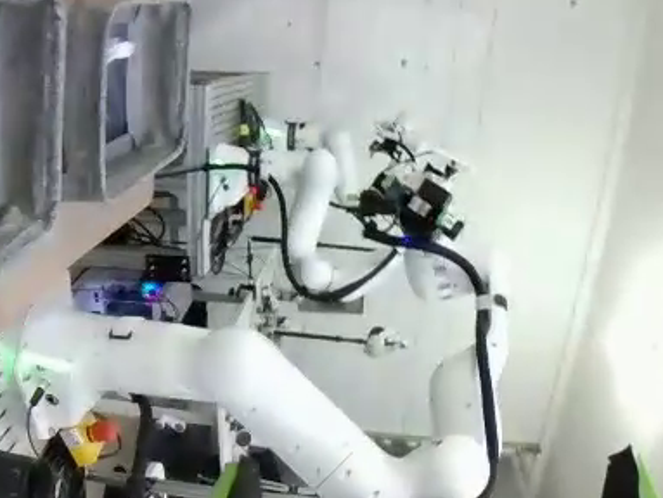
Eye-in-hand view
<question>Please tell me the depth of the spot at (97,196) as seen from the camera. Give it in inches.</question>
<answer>25.1 inches</answer>
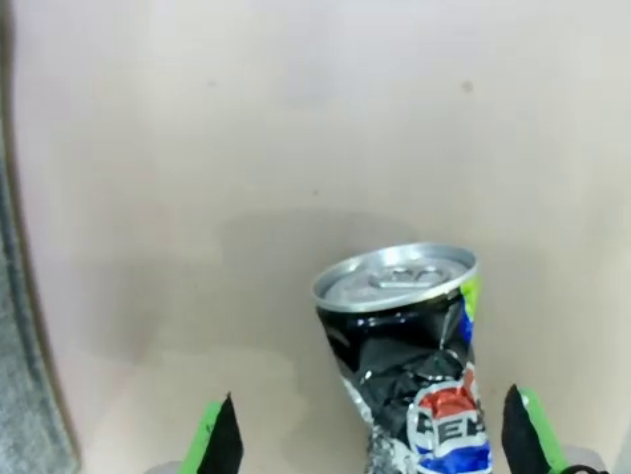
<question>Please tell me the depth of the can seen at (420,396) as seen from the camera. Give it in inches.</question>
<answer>5.1 inches</answer>
